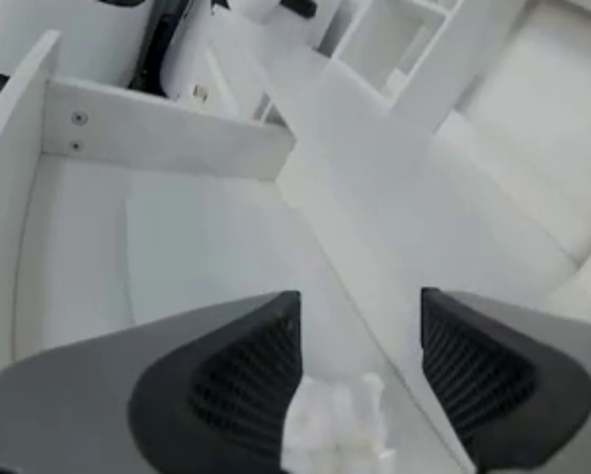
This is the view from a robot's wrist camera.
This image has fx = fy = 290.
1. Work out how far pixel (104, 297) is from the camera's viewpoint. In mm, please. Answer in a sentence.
The camera sees pixel (104, 297) at a depth of 210 millimetres.
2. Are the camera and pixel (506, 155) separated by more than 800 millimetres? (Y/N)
N
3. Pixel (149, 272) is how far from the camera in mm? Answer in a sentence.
Measured from the camera, pixel (149, 272) is 240 millimetres away.
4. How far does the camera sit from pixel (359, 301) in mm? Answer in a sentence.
From the viewpoint of this photo, pixel (359, 301) is 305 millimetres away.
